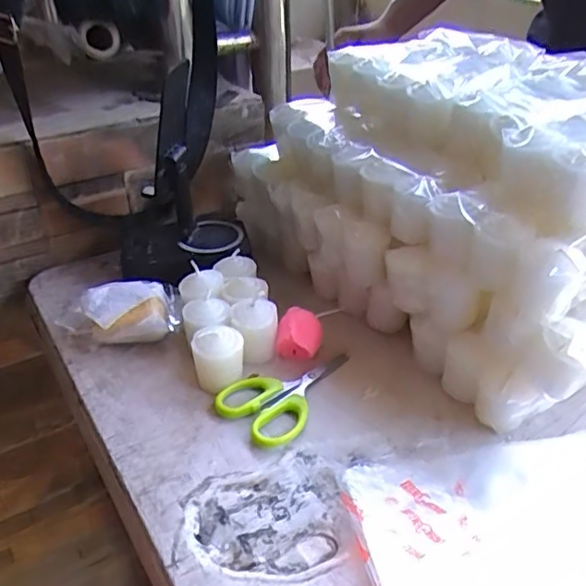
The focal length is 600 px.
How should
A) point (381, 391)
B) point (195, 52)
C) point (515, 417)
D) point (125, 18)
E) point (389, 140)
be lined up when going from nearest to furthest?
point (515, 417) → point (381, 391) → point (389, 140) → point (125, 18) → point (195, 52)

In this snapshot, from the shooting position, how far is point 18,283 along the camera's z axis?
2.062 ft

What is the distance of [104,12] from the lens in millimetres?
567

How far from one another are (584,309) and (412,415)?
13.8 cm

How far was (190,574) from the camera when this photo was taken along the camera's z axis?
1.103 ft

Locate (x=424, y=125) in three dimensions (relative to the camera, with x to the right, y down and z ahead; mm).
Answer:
(105, -134, 476)

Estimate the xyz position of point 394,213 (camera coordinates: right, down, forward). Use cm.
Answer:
(7.8, -6.1, 45.9)

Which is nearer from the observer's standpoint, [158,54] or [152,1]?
[152,1]

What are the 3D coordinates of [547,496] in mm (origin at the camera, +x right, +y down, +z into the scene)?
(157, 126, 368)

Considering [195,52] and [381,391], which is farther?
[195,52]

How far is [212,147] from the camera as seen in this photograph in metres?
0.66

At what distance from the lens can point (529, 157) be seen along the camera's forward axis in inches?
14.78

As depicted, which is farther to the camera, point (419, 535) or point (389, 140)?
point (389, 140)

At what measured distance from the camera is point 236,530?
0.36 metres

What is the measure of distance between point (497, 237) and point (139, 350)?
0.30 metres

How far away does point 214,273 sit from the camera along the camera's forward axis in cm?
52.3

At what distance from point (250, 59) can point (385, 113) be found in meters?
0.29

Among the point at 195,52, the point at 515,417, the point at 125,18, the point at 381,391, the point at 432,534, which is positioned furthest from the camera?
the point at 195,52

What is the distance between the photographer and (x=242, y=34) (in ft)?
2.38

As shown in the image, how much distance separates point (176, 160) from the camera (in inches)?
21.70

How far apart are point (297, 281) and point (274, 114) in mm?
166

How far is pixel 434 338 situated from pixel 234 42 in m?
0.45

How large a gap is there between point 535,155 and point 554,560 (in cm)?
23.7
